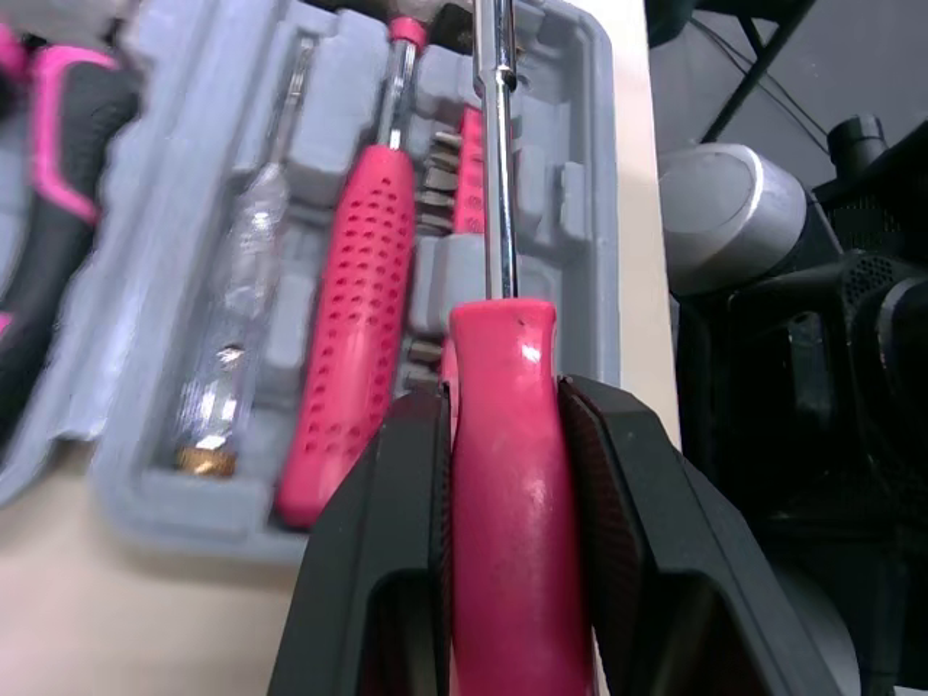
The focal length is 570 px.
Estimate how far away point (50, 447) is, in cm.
11.3
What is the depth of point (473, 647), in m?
0.074
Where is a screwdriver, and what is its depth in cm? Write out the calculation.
Location: (363, 297)
Endpoints: (327, 267), (406, 283)
Apparent size = √((406 − 327)² + (283 − 267)²) = 81 px
True size ≈ 2.0 cm
Distance from the camera = focal length × true size / apparent size = 570 × 2.0 / 81 = 14.1 cm
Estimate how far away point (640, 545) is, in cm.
6.0
